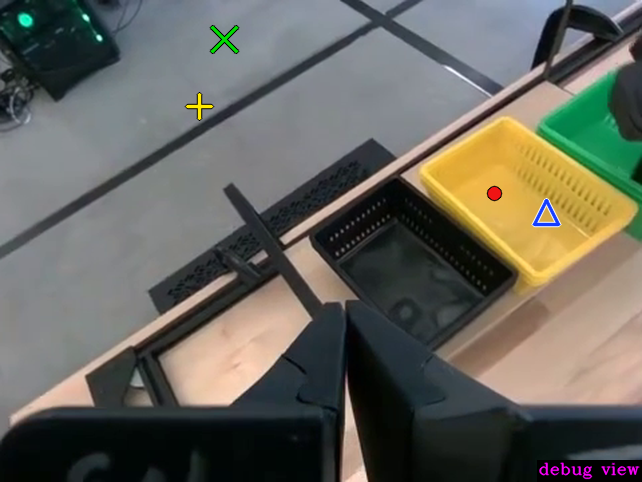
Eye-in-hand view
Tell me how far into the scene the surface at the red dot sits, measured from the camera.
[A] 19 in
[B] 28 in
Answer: [A] 19 in
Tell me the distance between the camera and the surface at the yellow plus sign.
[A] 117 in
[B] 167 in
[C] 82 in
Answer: [C] 82 in
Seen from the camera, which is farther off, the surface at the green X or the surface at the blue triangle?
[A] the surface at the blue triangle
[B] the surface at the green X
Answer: [B] the surface at the green X
